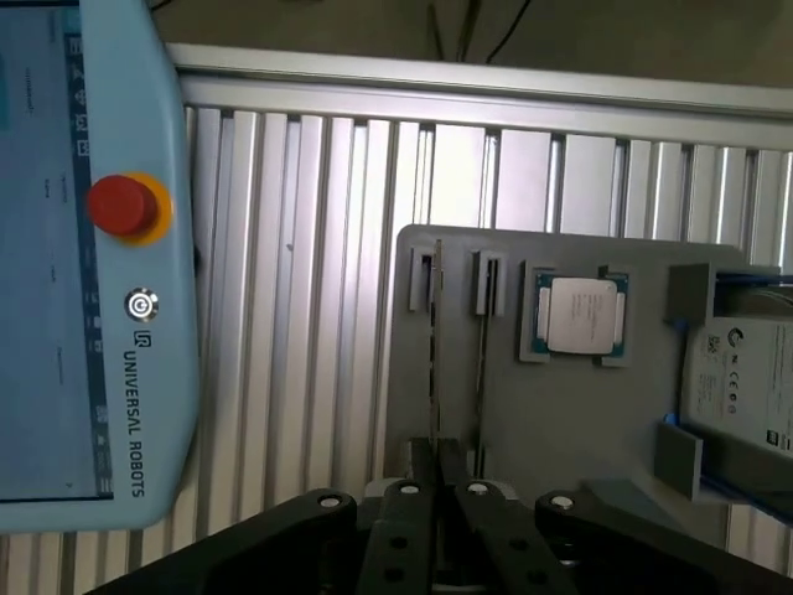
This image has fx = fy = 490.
The square silver processor chip is roughly 3.9 centimetres across.
